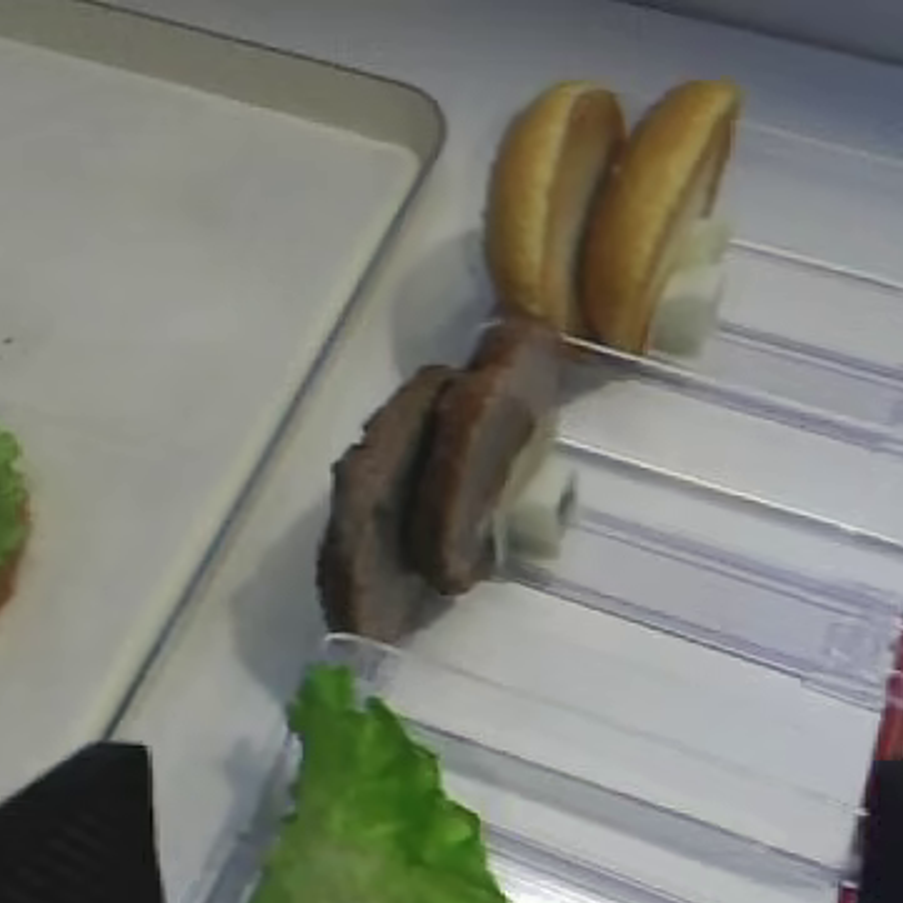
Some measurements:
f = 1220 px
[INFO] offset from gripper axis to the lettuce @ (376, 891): Left by 3.7 centimetres, down by 12.2 centimetres.
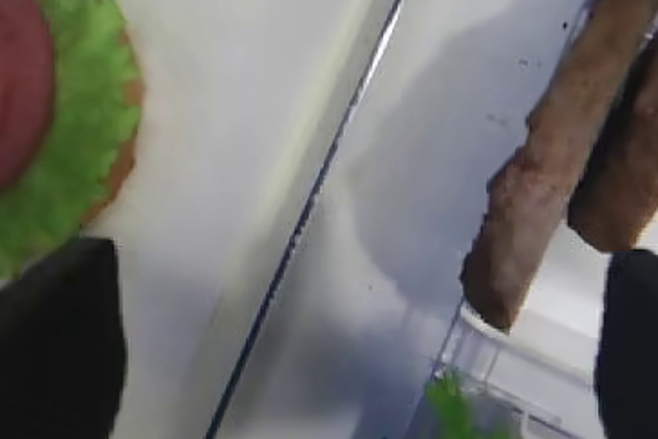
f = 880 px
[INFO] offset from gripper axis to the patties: Right by 5.3 centimetres, up by 0.1 centimetres.
